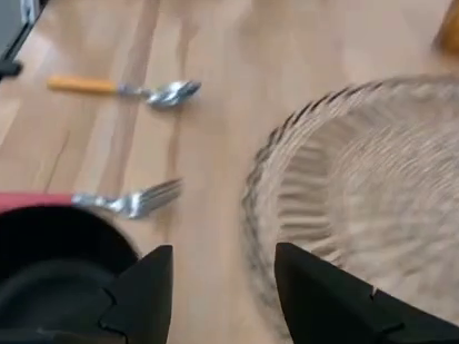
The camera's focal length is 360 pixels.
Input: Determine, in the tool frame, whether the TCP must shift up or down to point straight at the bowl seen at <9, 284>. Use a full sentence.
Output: In the gripper's own frame, the vertical direction toward the bowl seen at <9, 284> is down.
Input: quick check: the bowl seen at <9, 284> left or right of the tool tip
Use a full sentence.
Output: With the gripper as reference, the bowl seen at <9, 284> sits to the left.
